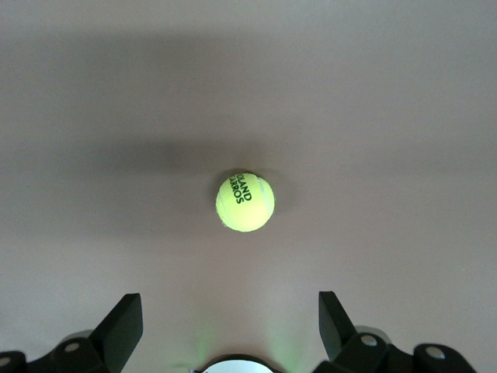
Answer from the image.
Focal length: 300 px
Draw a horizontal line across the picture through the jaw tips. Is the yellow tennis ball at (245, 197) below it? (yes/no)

No

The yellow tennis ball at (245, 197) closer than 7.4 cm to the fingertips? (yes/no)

No

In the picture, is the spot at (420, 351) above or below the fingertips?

Below

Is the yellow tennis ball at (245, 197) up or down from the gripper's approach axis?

Up

